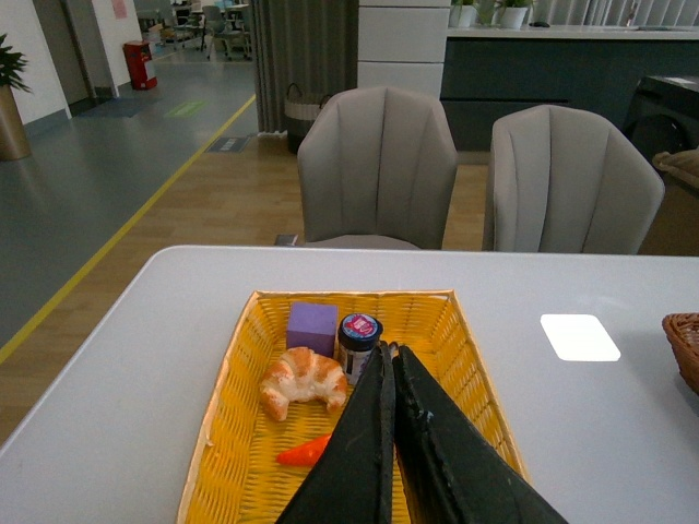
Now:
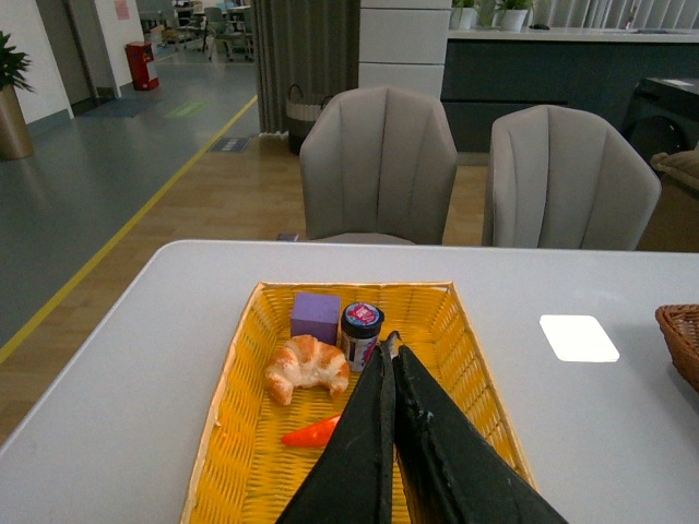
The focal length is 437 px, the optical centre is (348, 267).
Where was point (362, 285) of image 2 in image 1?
[359, 294]
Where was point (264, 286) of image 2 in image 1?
[260, 295]
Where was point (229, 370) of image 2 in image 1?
[222, 385]
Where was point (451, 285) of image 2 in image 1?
[452, 293]
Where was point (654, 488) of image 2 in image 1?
[663, 508]
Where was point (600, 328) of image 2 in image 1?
[605, 336]
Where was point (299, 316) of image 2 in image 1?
[295, 327]
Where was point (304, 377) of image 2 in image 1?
[300, 391]
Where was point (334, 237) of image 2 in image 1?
[333, 239]
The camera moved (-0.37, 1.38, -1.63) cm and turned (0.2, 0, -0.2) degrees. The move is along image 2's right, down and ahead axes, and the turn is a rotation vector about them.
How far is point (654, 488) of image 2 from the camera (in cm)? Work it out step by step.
Match in image 1: (663, 508)
Lens distortion: small
Corrected for the turn = (663, 508) rotated by (-0.2, 0, 0.2) degrees = (663, 511)
Parallax in y = 511 - 488 = 23 px
Pixels from centre = 511 - 267 = 244 px
Depth = (focal length * move down - pixels from centre * move ahead) / parallax = (437 * 1.38 - 244 * (-1.63)) / 23 = (603.06 - (-397.72)) / 23 = 1000.78 / 23 = 43.5 cm
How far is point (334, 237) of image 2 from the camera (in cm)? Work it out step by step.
Match in image 1: (333, 239)
Lens distortion: small
Corrected for the turn = (333, 239) rotated by (-0.2, 0, 0.2) degrees = (333, 240)
Parallax in y = 240 - 237 = 3 px, too small to triangulate
Depth by eye ≈ 144.1 cm
